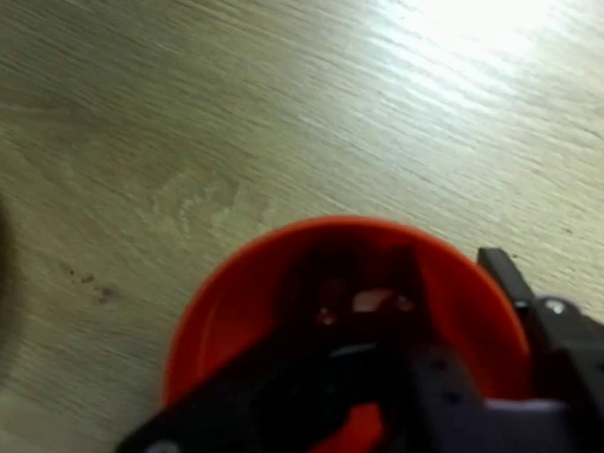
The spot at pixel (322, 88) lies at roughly 0.230 metres from the camera.
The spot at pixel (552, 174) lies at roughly 0.227 metres from the camera.
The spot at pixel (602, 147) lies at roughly 0.225 metres from the camera.
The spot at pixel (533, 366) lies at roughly 0.121 metres from the camera.
